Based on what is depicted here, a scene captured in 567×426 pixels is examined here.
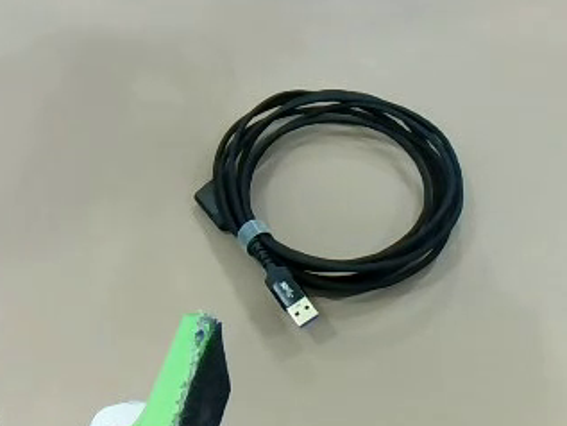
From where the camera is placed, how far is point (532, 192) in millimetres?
390

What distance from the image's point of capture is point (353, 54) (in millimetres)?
478

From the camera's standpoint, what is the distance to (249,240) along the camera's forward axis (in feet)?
1.165

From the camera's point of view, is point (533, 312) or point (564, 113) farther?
point (564, 113)

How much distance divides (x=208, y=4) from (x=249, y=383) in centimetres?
33.5

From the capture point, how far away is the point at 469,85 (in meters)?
0.451

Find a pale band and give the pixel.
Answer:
[253, 233]

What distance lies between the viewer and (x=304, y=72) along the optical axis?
468 millimetres

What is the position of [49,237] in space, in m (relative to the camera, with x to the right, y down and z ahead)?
(-0.150, 0.015, 0.394)

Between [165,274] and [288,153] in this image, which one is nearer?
[165,274]

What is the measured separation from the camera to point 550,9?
506mm

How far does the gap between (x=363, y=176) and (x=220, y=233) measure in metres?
0.097

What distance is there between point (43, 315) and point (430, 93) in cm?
29.9

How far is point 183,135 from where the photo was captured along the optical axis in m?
0.438

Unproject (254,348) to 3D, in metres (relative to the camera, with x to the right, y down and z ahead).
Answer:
(-0.016, 0.072, 0.341)

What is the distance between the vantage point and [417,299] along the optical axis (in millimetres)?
351

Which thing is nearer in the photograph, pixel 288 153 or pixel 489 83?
pixel 288 153

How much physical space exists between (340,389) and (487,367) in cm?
7.9
